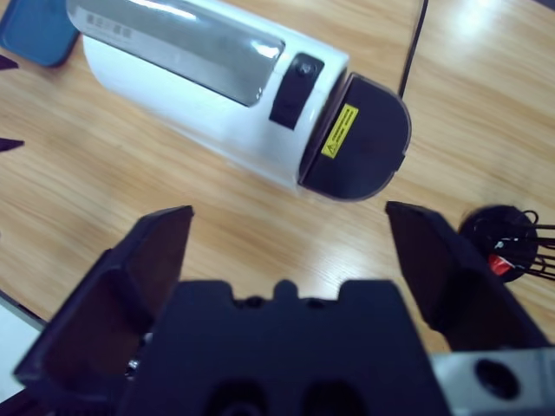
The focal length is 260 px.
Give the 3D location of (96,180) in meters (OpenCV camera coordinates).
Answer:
(-0.307, -0.064, 0.418)

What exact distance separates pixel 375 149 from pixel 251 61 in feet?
0.388

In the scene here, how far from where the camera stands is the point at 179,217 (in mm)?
107

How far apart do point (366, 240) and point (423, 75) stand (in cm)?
25.3

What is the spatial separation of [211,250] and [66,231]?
0.250m

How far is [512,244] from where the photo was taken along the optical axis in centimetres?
35.5

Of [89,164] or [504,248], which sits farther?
[89,164]

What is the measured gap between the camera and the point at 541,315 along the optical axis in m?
0.363

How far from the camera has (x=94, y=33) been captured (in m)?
0.185

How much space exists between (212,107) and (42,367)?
178mm

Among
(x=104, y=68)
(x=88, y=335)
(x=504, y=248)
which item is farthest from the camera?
(x=504, y=248)

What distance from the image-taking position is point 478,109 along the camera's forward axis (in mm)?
366

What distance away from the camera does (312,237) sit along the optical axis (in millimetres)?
390

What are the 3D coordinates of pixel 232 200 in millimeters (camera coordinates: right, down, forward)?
(-81, -30, 400)

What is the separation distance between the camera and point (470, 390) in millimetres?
42

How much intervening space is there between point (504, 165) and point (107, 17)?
48.3 centimetres

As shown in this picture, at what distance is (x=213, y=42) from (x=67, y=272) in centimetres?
45.4

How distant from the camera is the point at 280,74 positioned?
0.170m

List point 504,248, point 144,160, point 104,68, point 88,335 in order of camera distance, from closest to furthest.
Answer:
point 88,335 → point 104,68 → point 504,248 → point 144,160

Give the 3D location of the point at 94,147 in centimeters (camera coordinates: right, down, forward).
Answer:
(-31.2, -11.8, 41.7)

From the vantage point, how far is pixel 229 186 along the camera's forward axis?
400mm

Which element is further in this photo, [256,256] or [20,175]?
[20,175]

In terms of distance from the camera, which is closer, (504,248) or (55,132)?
(504,248)
